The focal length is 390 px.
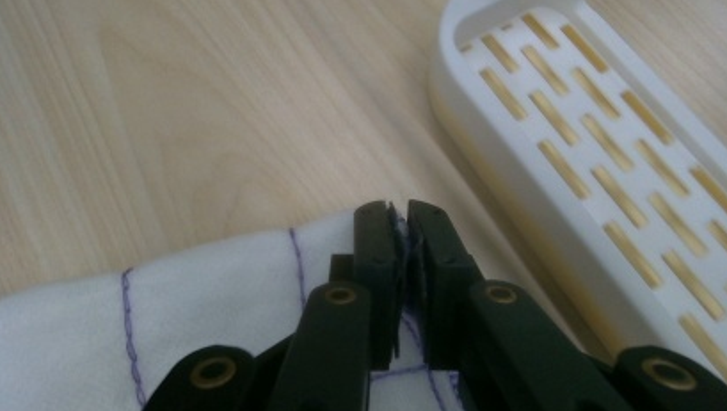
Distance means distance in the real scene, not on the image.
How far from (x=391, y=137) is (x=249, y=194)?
0.173 ft

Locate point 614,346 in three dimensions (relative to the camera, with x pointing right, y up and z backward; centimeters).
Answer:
(7.3, -4.1, -11.2)

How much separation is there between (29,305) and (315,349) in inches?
4.59

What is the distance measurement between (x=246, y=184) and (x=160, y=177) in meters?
0.030

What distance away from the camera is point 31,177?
131 mm

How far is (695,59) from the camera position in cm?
14.7

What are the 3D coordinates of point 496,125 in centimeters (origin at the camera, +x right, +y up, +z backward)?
(3.9, 2.3, -11.3)

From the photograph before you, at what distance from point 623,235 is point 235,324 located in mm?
120

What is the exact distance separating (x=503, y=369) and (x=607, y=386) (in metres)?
0.012

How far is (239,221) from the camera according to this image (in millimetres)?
127

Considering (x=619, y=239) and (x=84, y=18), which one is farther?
(x=84, y=18)

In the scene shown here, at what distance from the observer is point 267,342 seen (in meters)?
0.116

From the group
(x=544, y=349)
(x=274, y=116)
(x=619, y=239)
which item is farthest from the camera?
(x=274, y=116)

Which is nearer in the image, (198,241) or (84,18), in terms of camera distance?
(198,241)

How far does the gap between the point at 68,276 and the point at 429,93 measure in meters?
0.133

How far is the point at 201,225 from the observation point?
0.415ft

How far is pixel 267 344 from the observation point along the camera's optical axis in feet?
0.380

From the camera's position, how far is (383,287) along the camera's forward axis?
0.076 metres

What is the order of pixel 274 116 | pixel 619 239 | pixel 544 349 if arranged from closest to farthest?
pixel 544 349, pixel 619 239, pixel 274 116

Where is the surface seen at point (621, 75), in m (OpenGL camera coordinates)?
(0.087, 0.044, -0.130)

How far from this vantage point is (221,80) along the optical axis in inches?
5.59

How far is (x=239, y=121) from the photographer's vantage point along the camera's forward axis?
13.7 centimetres
